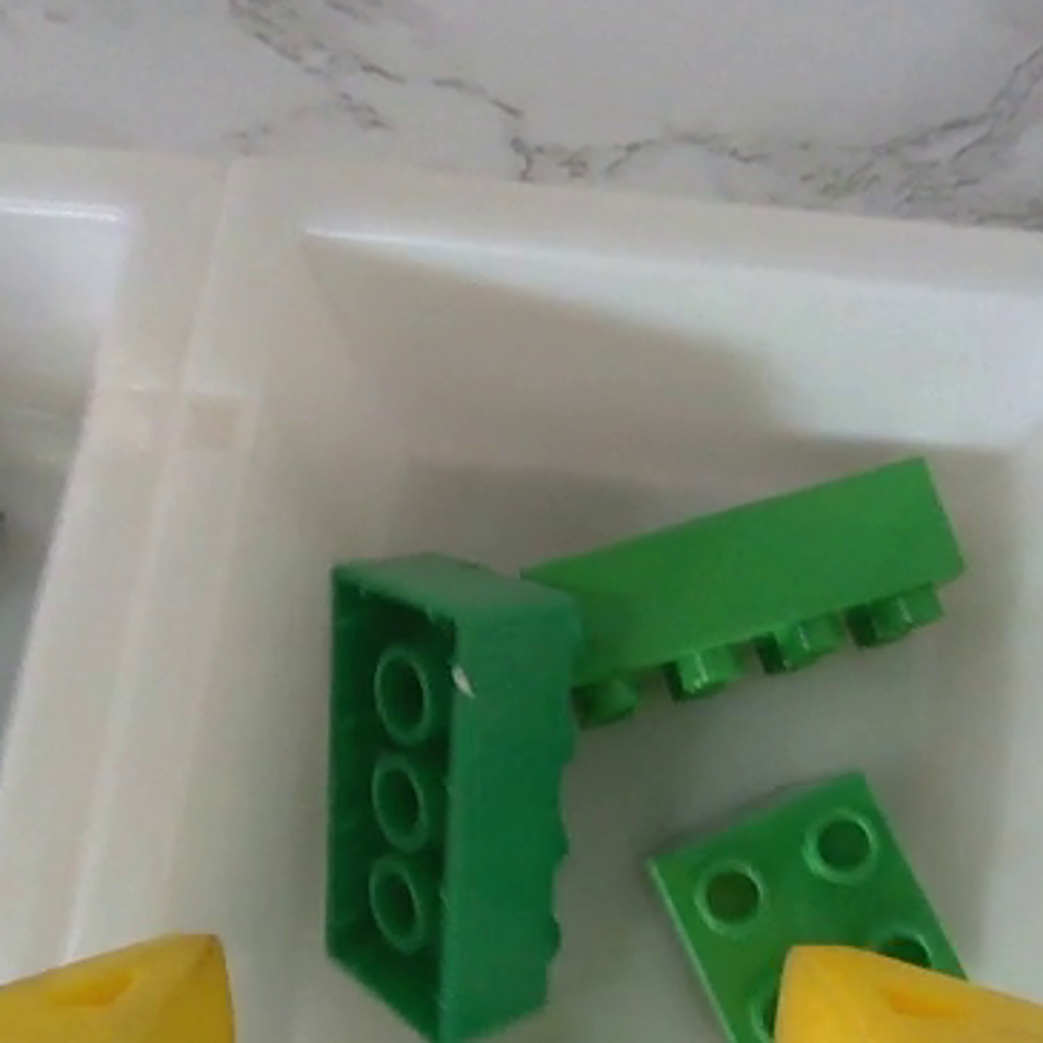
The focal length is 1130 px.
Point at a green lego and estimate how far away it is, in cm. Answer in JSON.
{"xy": [807, 870], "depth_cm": 14.8}
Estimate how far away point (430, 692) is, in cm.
14.5
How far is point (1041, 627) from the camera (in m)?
0.152
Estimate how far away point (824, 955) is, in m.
0.086
